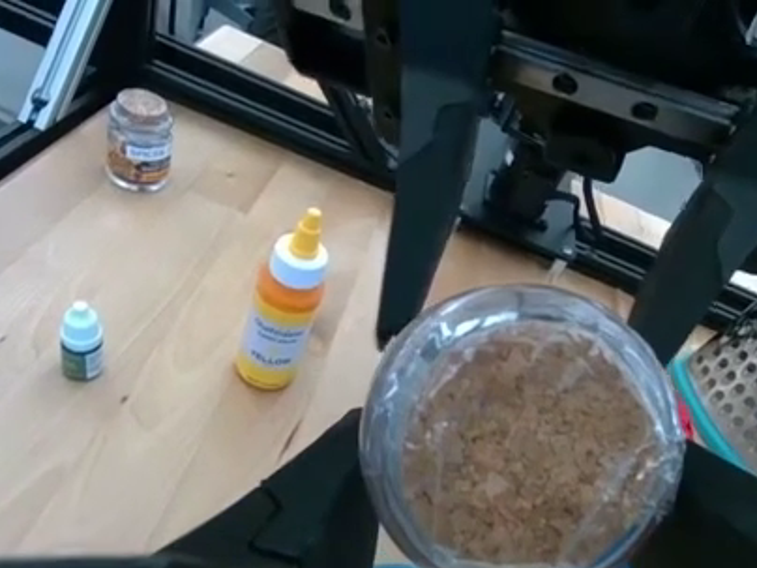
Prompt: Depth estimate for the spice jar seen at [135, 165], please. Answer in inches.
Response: 16.4 in

